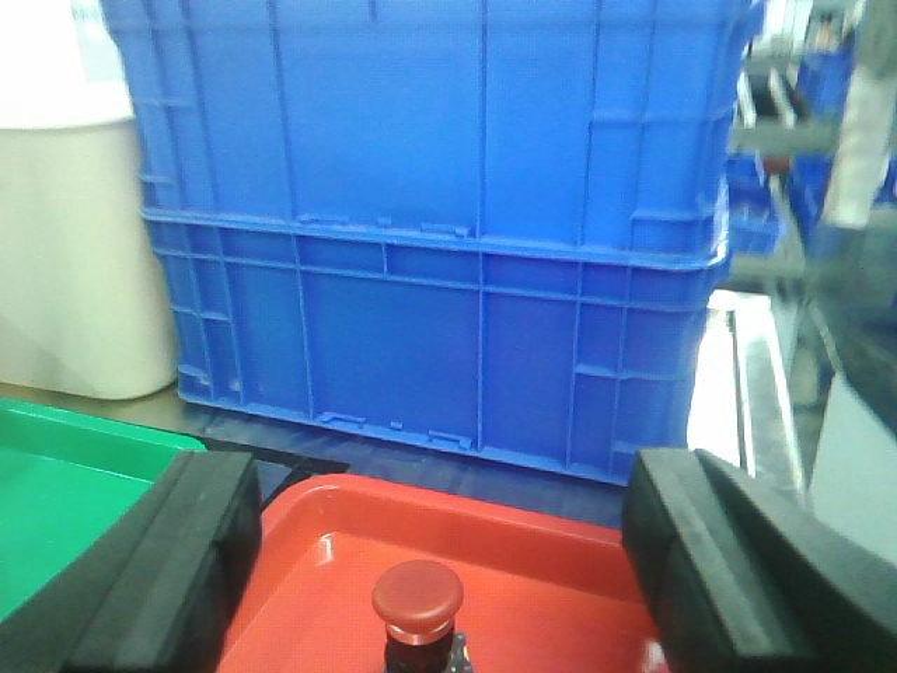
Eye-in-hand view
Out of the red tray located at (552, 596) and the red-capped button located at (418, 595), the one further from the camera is the red tray.
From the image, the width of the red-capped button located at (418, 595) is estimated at 0.04 m.
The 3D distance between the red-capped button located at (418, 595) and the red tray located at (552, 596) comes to 0.13 m.
